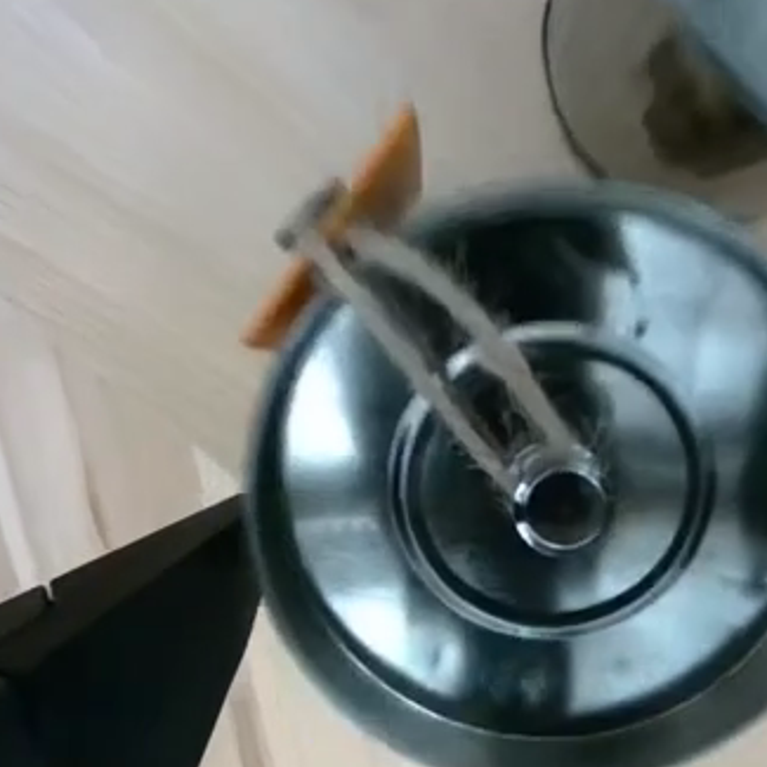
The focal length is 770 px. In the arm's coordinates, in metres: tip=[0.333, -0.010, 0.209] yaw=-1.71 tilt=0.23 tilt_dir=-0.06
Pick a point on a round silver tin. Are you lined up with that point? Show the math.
Round silver tin: pixel (562, 496)
Going straight down, the gripper lands at: (542, 531)
Offset right in the picture ≈ 0.000 m
Offset up in the picture ≈ 0.012 m
Picture right, in the arm's axes = (cos(yaw), sin(yaw)) = (cos(-1.71), sin(-1.71)) = (-0.139, -0.990)
Picture up, in the arm's axes = (-sin(yaw), cos(yaw)) = (0.990, -0.139)
Move = offset right × picture right + offset up × picture up = 0.000 × (-0.139, -0.990) + 0.012 × (0.990, -0.139) = (0.012, -0.002) m
Goal = tip + move = (0.333, -0.010) + (0.012, -0.002) = (0.345, -0.012) m
Distance to move = √(0.012² + (-0.002)²) = 0.012 m
Lined up (within 0.02 m)? 0.012 < 0.02, so yes
